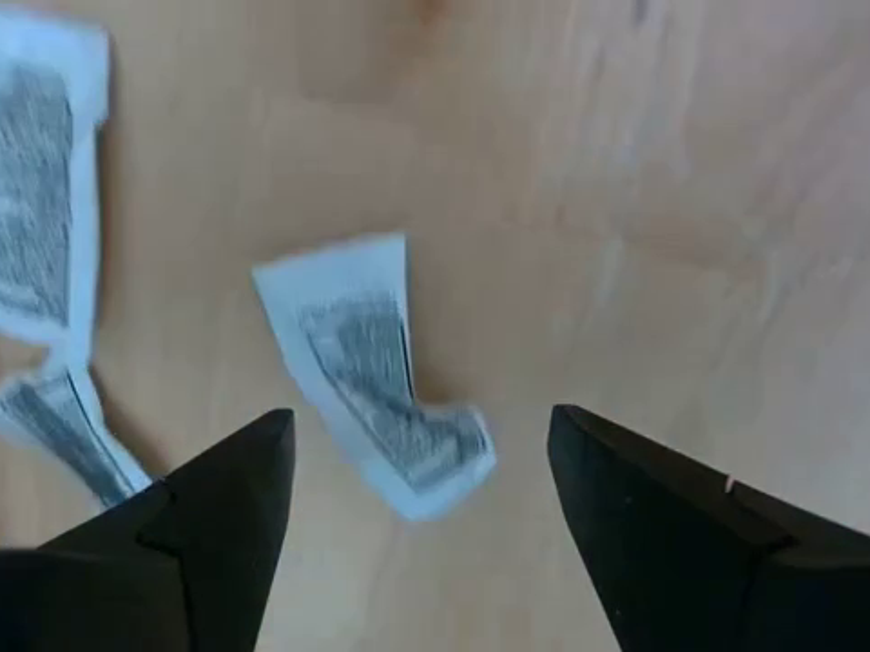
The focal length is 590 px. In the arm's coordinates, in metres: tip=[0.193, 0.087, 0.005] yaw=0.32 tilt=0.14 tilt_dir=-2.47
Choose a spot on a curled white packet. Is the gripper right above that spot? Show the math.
Curled white packet: pixel (370, 370)
Where the gripper would land: (422, 399)
Error right in the picture ≈ -0.011 m
Error up in the picture ≈ 0.006 m
Picture right, in the arm's axes = (cos(yaw), sin(yaw)) = (cos(0.32), sin(0.32)) = (0.949, 0.315)
Picture up, in the arm's axes = (-sin(yaw), cos(yaw)) = (-0.315, 0.949)
Move = error right * picture right + error up * picture up = -0.011 * (0.949, 0.315) + 0.006 * (-0.315, 0.949) = (-0.012, 0.002) m
Target = tip + move = (0.193, 0.087) + (-0.012, 0.002) = (0.181, 0.089) m
Distance to move = sqrt((-0.012)^2 + 0.002^2) = 0.012 m
Lined up (within 0.02 m)? 0.012 < 0.02, so yes
